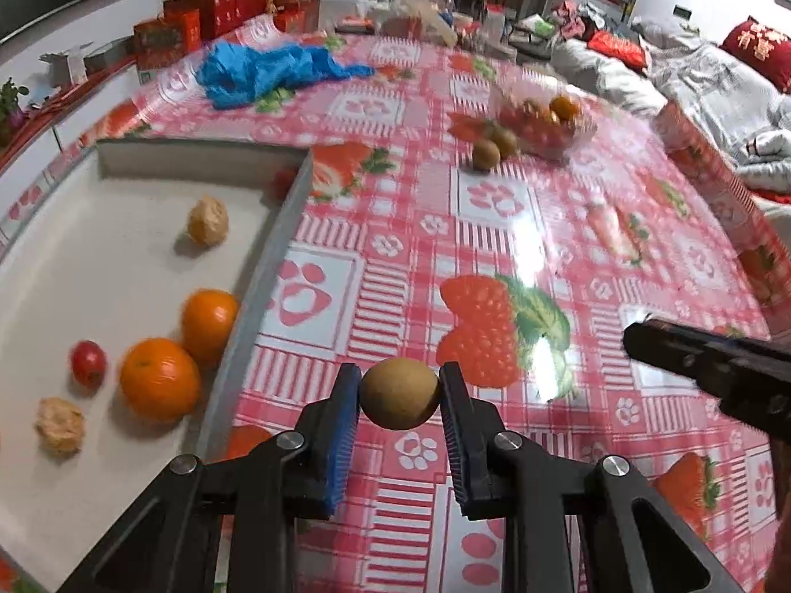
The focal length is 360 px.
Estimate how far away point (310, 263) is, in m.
0.21
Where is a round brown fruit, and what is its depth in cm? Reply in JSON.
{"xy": [400, 393], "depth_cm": 10.6}
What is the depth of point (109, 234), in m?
0.19
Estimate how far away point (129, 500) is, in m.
0.10
